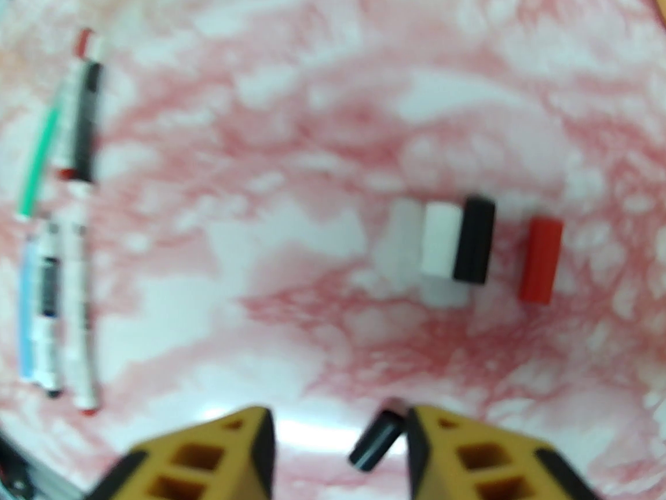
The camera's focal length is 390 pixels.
To be horizontally centred in the photo, the white cap at (439, 241) would need to move left.
The gripper backs away from the red cap at (542, 261) by moving to the left.
To place the red cap at (542, 261) at the small black pen cap at (375, 441), the robot would have to move it horizontally to the left in the image.
best vertical move in the frame to get away from the small black pen cap at (375, 441): up
the on-screen vertical direction for getting the small black pen cap at (375, 441) to the white cap at (439, 241) is up
